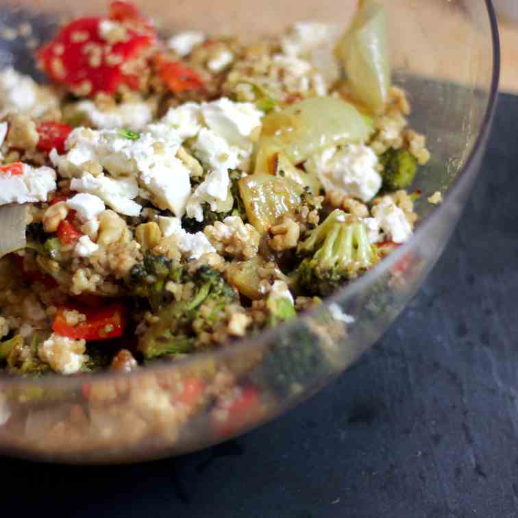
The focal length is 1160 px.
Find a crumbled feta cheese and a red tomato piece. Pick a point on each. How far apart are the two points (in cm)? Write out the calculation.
Crumbled feta cheese: pixel (131, 164), depth: about 38.0 cm
Red tomato piece: pixel (92, 57), depth: about 46.6 cm
Offset in the image plane: about 5.6 cm
Depth offset = 46.6 - 38.0 = 8.6 cm
Total distance = sqrt(offset in the image plane^2 + depth offset^2) = sqrt(5.6^2 + 8.6^2) = 10.3 cm
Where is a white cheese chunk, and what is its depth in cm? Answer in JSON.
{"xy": [117, 114], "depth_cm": 43.2}
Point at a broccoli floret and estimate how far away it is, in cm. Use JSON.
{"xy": [188, 315], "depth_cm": 35.5}
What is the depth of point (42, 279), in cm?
38.8
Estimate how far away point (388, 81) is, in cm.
44.3
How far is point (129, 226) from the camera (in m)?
0.385
